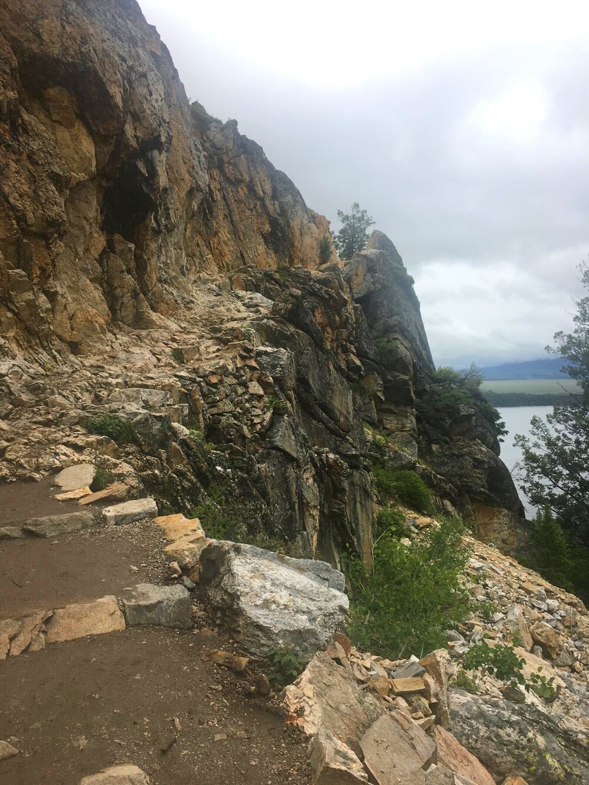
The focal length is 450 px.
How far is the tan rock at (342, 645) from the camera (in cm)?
416.4
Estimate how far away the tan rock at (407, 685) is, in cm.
388.5
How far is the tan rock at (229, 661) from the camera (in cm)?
354.3
